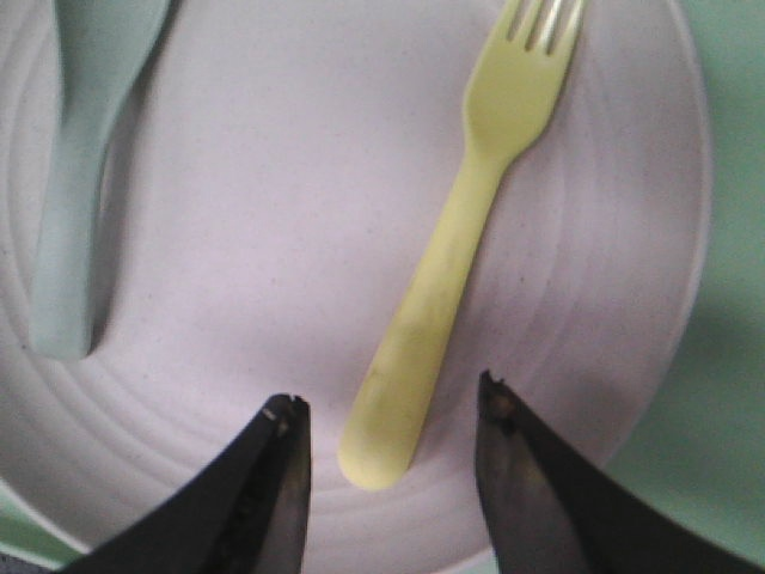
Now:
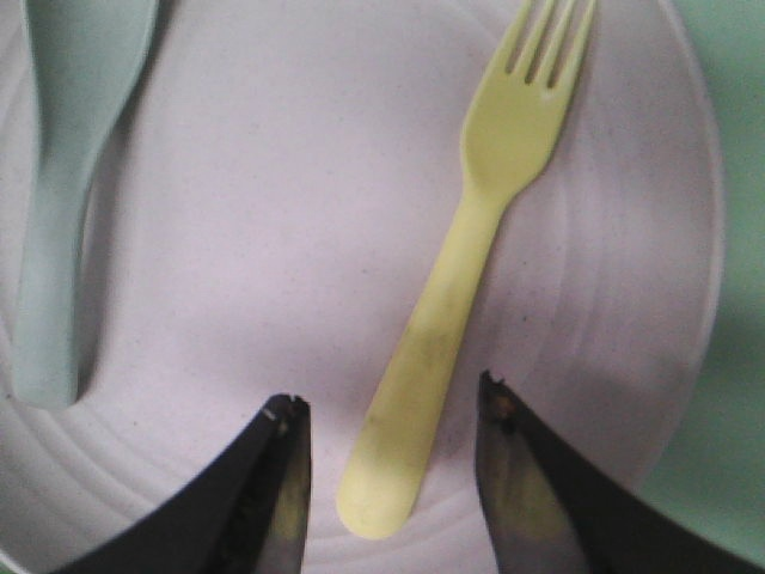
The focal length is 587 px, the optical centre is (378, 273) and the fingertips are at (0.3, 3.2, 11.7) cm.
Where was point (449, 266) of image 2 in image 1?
[450, 225]
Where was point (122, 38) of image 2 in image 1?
[141, 2]
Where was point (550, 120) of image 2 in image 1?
[548, 84]
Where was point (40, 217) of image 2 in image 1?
[60, 170]
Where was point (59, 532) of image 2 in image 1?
[68, 478]
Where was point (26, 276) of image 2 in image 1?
[46, 228]
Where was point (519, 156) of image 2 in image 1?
[519, 118]
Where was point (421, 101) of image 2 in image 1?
[426, 66]
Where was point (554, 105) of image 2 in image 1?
[552, 70]
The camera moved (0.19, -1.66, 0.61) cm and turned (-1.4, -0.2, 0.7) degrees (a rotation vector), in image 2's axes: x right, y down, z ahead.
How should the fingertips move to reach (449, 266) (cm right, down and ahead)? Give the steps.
In image 1: (450, 225)
Lens distortion: small
Corrected for the turn = (450, 225) rotated by (1.4, 0.2, -0.7) degrees = (452, 210)
Parallax in y = 210 - 266 = -56 px
Pixels from centre = 210 - 273 = -63 px
Depth = (focal length · move down - pixels from centre · move ahead) / parallax = (587 · (-1.66) - (-63) · 0.61) / (-56) = (-974.42 - (-38.43)) / (-56) = -935.99 / (-56) = 16.7 cm
Right of the camera = (x - centre x) · depth / focal length = (449 - 378) · 16.7 / 587 = 2.0 cm
Down from the camera = (y - centre y) · depth / focal length = (266 - 273) · 16.7 / 587 = -0.2 cm
From the fingertips = (right, down, depth) - fingertips = (2.0, -0.2, 16.7) - (0.3, 3.2, 11.7) = (1.7, -3.4, 5.0) cm
Would closing now pinch that exact spot? no
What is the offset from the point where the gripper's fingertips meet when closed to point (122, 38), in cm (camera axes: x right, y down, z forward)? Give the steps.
In image 1: (141, 2)
Lens distortion: small
Corrected for the turn = (141, 2) rotated by (1.4, 0.2, -0.7) degrees = (137, -12)
Parallax in y = -12 - 38 = -50 px
Pixels from centre = -12 - 273 = -285 px
Depth = (focal length · move down - pixels from centre · move ahead) / parallax = (587 · (-1.66) - (-285) · 0.61) / (-50) = (-974.42 - (-173.85)) / (-50) = -800.57 / (-50) = 16.0 cm
Right of the camera = (x - centre x) · depth / focal length = (122 - 378) · 16.0 / 587 = -7.0 cm
Down from the camera = (y - centre y) · depth / focal length = (38 - 273) · 16.0 / 587 = -6.4 cm
From the fingertips = (right, down, depth) - fingertips = (-7.0, -6.4, 16.0) - (0.3, 3.2, 11.7) = (-7.3, -9.6, 4.3) cm
Would closing now pinch that exact spot? no
